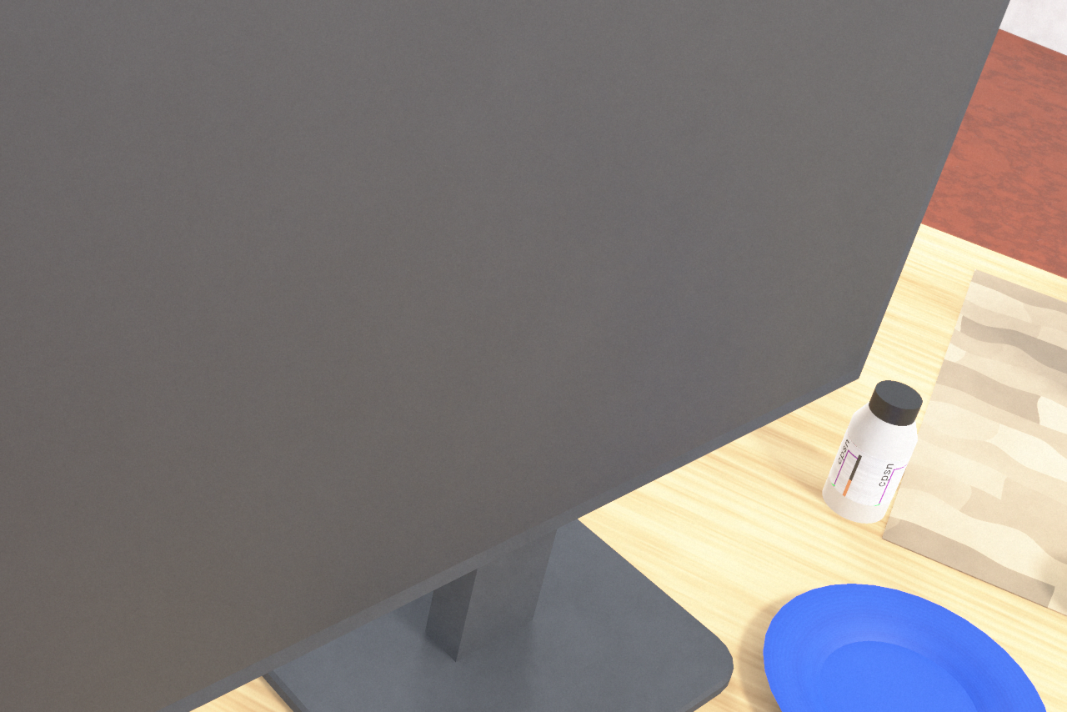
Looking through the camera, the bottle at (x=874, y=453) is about 33.7 in away.
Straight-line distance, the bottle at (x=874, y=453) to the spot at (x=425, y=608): 12.0 in.
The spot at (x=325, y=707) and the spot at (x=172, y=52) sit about 15.1 in from each other.
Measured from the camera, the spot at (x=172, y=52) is 14.9 in away.
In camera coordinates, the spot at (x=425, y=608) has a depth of 28.9 in.
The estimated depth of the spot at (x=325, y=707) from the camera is 26.3 in.
